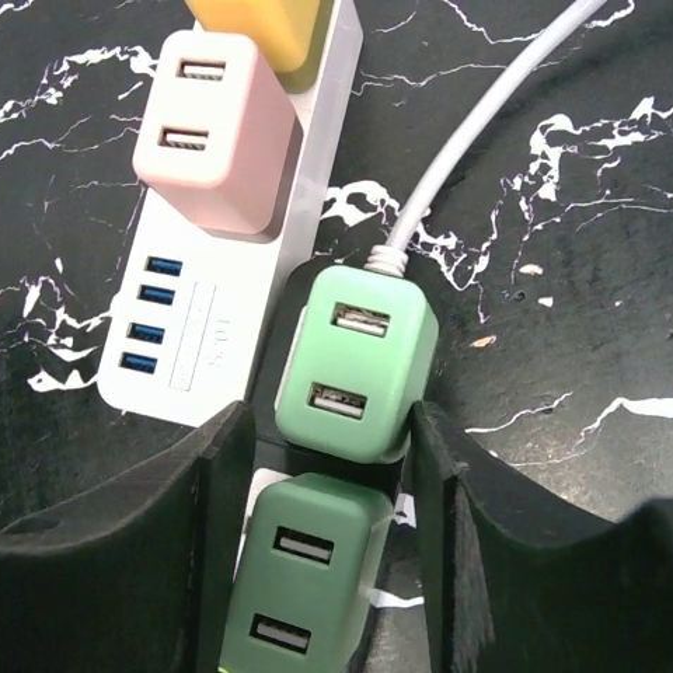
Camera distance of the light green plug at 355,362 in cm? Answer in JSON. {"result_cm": 14.0}
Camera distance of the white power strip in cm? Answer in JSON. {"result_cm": 18.6}
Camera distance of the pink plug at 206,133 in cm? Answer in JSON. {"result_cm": 14.5}
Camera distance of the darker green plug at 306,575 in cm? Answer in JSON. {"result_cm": 13.3}
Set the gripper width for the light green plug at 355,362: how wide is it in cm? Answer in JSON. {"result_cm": 3.4}
